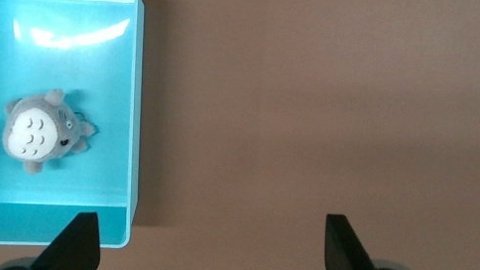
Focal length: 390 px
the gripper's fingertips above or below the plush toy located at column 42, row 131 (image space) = below
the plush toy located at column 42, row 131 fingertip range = 391 mm
